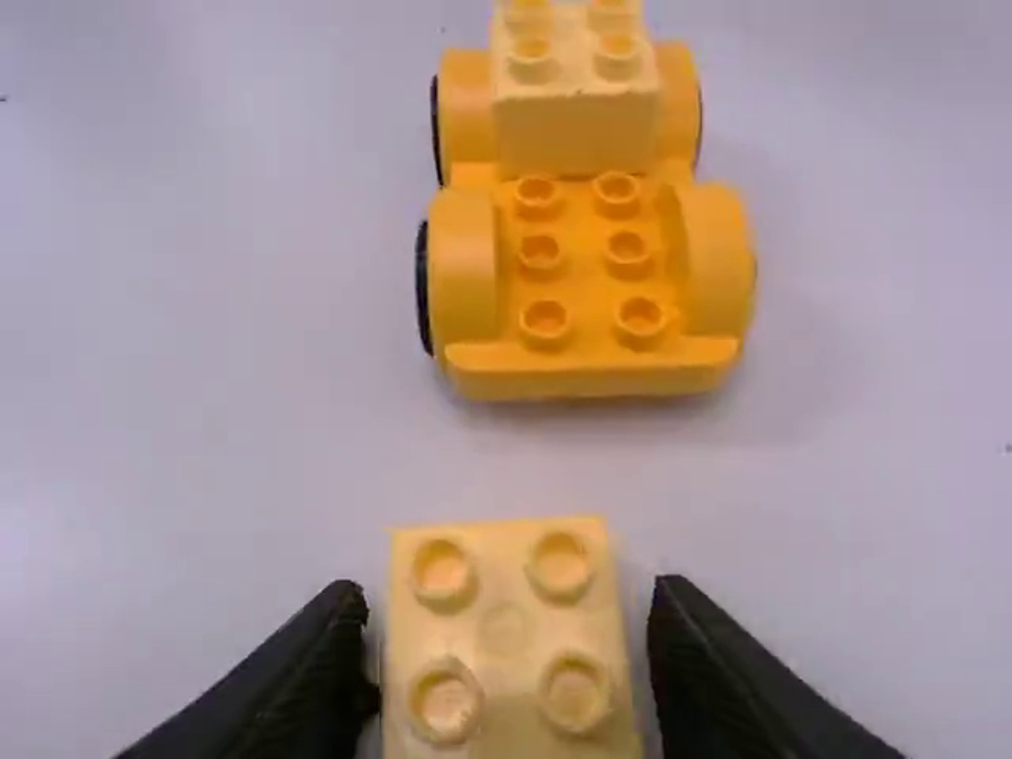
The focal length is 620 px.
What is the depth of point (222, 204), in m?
0.16
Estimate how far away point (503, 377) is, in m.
0.11
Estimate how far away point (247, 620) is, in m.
0.10
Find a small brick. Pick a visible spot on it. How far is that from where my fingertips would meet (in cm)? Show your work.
Where the fingertips would meet: at (512, 614), depth ≈ 9.5 cm
Small brick: at (506, 649), depth ≈ 8.2 cm
Ahead = object depth - fingertip depth = 8.2 - 9.5 = -1.3 cm
Right of the fingertips ≈ -0.1 cm
Down from the fingertips ≈ 0.0 cm
Straight-line distance = sqrt(ahead^2 + right^2 + down^2) = sqrt((-1.3)^2 + (-0.1)^2 + 0.0^2) = 1.3 cm
